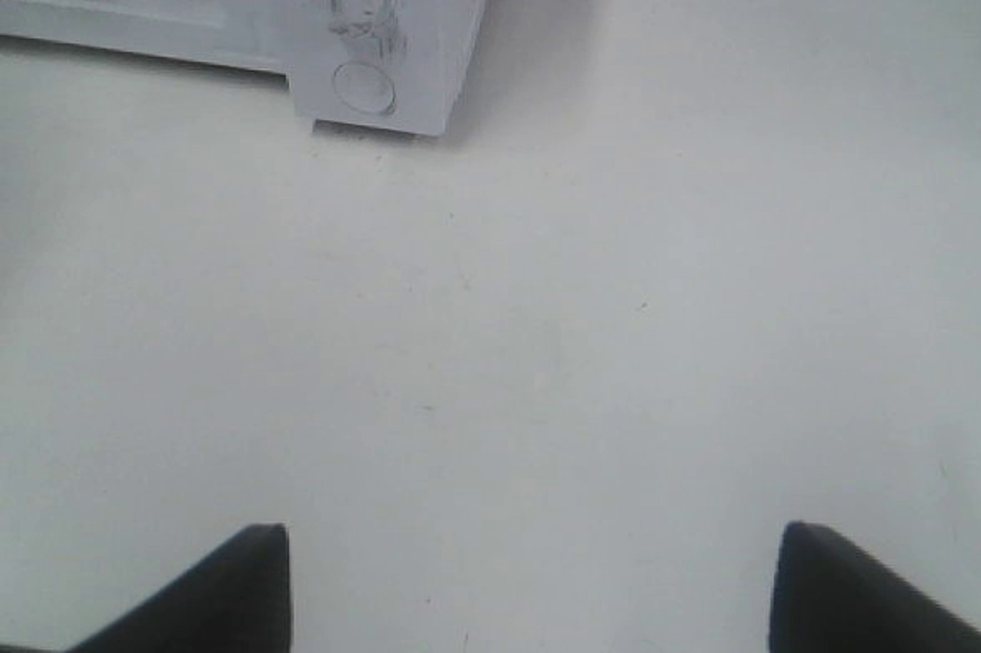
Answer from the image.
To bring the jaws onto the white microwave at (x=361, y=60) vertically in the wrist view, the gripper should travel 6.5 cm up.
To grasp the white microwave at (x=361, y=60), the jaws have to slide left.
